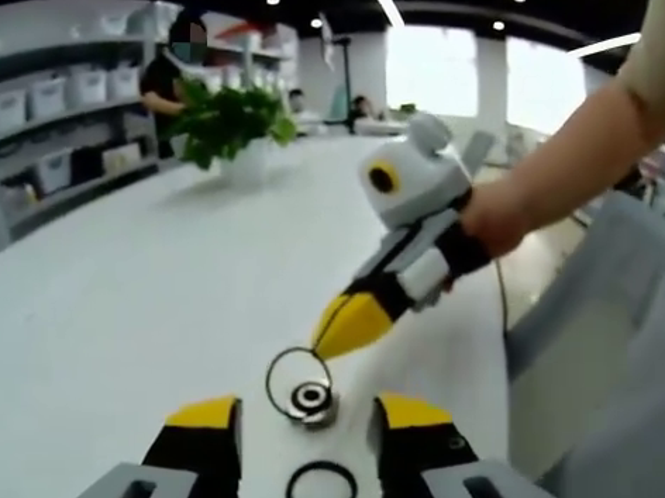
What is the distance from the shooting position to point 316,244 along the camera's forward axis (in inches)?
18.15

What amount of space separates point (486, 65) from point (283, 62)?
3.272 metres

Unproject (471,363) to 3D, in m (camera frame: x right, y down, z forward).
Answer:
(0.132, 0.104, 0.243)

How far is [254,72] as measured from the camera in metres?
3.180

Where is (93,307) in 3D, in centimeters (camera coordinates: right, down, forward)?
(-32.3, 7.8, 30.7)

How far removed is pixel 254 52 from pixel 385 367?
377.7 cm

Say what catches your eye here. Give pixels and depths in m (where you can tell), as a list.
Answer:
- wheel (309, 400): 0.196 m
- loose ring (320, 491)

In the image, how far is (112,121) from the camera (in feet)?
6.366

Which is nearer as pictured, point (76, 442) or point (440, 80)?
point (76, 442)

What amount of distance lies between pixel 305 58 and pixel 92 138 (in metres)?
3.790

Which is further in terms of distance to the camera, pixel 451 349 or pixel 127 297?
pixel 127 297

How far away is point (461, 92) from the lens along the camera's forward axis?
4.116 m

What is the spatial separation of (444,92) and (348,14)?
215.4cm

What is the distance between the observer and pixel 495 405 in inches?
7.80

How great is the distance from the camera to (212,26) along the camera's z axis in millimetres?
2713

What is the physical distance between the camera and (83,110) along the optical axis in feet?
4.270

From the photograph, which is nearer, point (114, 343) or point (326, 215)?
point (114, 343)

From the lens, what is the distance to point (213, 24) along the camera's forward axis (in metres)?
2.721
